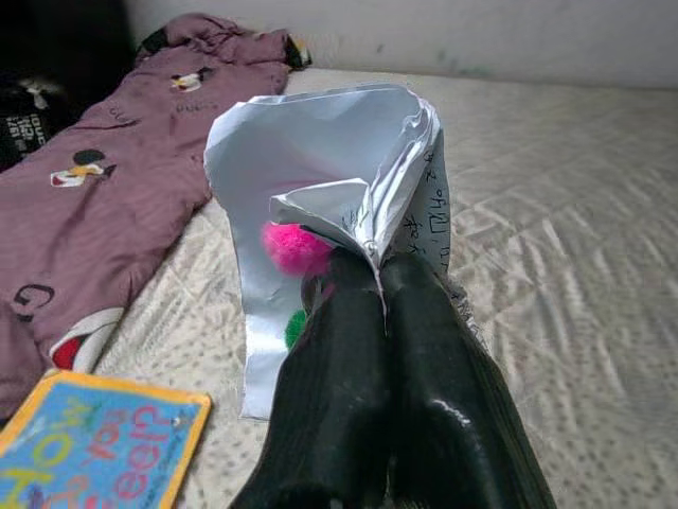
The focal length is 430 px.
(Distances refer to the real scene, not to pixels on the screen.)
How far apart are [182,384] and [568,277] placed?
531 mm

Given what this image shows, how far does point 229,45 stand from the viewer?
4.054ft

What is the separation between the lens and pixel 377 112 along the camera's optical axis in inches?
4.05

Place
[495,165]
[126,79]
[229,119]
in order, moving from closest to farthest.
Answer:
[229,119], [495,165], [126,79]

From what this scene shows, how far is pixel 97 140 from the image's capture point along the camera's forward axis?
0.89m

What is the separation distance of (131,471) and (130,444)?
0.03 metres

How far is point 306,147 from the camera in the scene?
0.357 ft

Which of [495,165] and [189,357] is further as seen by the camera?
[495,165]

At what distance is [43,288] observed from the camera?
551 mm

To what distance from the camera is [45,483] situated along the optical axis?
38.4 centimetres

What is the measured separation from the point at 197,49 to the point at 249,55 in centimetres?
15.5

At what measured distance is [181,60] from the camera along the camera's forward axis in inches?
46.17

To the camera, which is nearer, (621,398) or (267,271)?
(267,271)

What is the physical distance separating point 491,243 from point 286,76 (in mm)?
808

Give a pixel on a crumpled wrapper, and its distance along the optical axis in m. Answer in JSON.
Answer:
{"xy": [329, 180], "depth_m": 0.110}

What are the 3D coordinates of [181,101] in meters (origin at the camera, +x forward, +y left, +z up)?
(1.010, 0.369, 0.350)

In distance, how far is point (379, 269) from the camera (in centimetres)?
9.5

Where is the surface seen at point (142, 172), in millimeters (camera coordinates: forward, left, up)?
(773, 353, 140)
